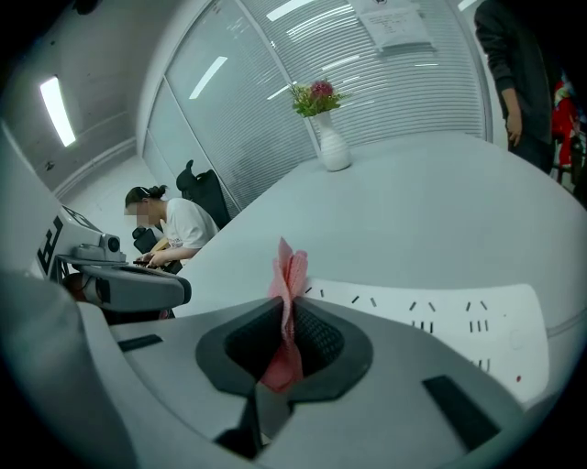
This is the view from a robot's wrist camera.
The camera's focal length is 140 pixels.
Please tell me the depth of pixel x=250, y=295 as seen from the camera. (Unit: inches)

7.2 inches

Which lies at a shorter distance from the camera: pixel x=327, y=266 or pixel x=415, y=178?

Pixel x=327, y=266

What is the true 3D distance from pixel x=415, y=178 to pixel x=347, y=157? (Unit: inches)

10.2 inches

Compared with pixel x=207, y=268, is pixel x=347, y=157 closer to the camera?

Nope

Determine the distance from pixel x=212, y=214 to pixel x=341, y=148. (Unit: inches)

38.5 inches

